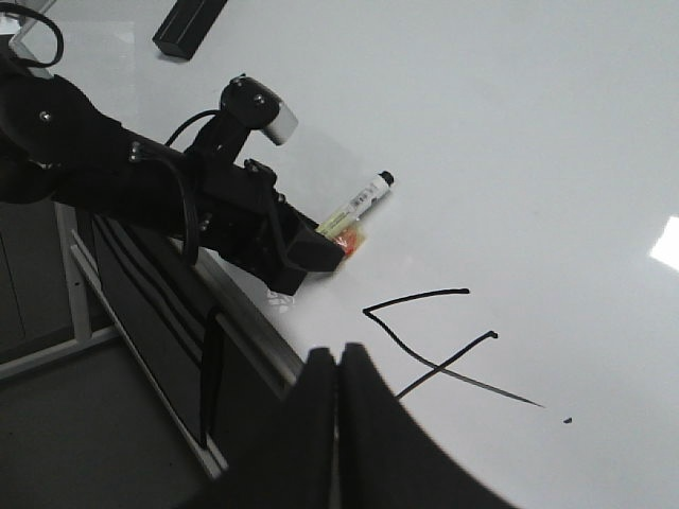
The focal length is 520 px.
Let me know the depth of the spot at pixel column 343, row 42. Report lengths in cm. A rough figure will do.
52 cm
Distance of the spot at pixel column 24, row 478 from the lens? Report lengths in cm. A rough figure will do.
112 cm
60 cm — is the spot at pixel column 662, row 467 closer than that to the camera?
yep
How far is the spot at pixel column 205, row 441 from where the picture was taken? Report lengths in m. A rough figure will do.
0.76 m
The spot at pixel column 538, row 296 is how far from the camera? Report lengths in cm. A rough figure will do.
36 cm
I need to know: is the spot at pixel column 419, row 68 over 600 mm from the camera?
nope
